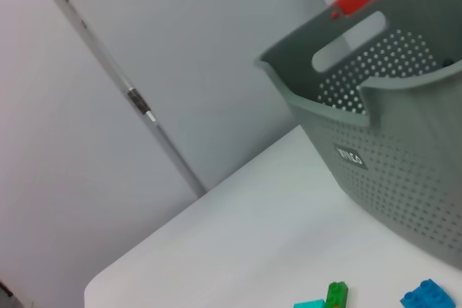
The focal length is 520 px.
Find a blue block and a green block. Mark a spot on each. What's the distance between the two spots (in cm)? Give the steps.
Blue block: pixel (428, 298), depth ≈ 40.7 cm
Green block: pixel (338, 291), depth ≈ 46.8 cm
Gap in the image plane ≈ 6.5 cm
Depth gap = 46.8 − 40.7 = 6.1 cm
Straight-line distance = √(gap in the image plane² + depth gap²) = √(6.5² + 6.1²) = 8.9 cm
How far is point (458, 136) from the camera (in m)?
0.310
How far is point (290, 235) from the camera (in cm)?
60.4
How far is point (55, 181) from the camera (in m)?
0.793
